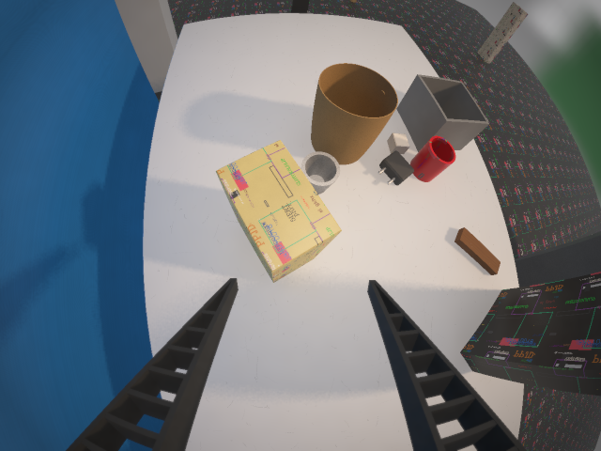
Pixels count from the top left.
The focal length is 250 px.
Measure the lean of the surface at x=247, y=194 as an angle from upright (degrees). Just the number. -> 90
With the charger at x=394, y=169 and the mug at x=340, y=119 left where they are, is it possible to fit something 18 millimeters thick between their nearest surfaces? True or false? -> True.
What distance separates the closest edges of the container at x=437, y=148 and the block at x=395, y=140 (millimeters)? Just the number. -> 15
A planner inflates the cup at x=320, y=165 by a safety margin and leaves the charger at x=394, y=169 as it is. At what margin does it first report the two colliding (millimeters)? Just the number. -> 69
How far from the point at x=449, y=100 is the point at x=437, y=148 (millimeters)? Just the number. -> 140
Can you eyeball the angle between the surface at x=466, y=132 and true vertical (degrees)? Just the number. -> 0
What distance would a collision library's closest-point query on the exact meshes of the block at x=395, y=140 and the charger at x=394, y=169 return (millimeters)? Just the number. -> 6
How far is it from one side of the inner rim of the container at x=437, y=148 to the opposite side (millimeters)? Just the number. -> 39
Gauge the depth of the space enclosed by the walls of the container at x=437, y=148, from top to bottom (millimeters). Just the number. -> 57
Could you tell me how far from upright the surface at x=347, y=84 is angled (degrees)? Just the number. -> 2
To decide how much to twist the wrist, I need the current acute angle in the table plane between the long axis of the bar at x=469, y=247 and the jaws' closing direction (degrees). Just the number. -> 35
